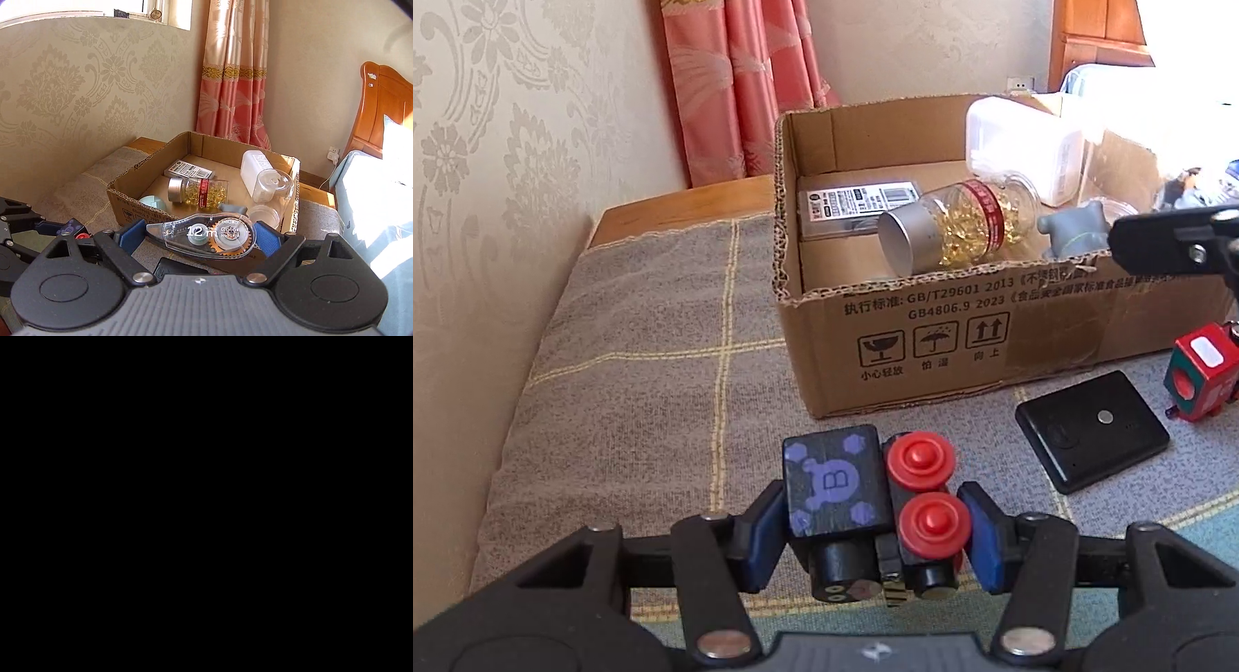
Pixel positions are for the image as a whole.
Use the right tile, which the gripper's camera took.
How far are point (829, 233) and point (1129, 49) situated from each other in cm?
126.5

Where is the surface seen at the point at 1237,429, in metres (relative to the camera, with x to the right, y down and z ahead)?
(0.220, 0.047, 0.210)

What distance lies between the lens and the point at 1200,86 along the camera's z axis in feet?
3.08

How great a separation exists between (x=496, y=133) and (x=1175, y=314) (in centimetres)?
44.4

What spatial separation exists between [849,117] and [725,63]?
0.47 metres

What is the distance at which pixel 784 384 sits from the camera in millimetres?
273

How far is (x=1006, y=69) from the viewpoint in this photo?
1.30 m

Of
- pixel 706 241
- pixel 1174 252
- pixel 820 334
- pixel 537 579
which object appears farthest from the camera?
pixel 706 241

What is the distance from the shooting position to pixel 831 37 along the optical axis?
47.72 inches

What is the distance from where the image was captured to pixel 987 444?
0.760 ft

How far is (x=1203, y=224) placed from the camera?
0.11 meters

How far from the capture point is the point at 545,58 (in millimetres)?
356

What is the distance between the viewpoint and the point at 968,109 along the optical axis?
357mm

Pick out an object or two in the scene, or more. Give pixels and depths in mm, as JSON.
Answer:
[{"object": "red toy train", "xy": [1207, 373], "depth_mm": 186}, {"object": "black toy train car", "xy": [868, 507], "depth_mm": 127}]

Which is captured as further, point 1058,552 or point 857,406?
point 857,406

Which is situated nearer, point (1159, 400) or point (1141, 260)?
point (1141, 260)

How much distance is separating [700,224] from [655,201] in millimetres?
90

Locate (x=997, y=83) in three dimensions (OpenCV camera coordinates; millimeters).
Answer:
(490, -754, 1338)
